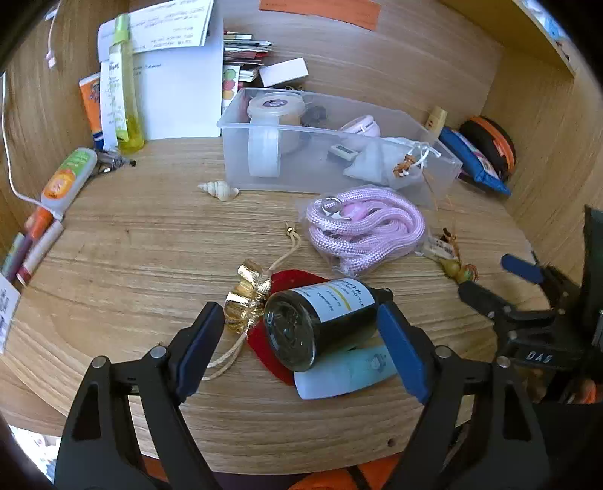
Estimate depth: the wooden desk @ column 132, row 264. The estimated depth of the wooden desk @ column 132, row 264 from the camera is 15.0 cm.
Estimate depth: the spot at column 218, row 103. The estimated depth of the spot at column 218, row 103 from the camera is 26.6 cm.
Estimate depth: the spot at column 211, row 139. The estimated depth of the spot at column 211, row 139 from the camera is 29.6 cm.
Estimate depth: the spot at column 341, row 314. The estimated depth of the spot at column 341, row 314 from the camera is 10.2 cm.
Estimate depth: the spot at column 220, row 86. The estimated depth of the spot at column 220, row 86 from the camera is 24.6 cm.
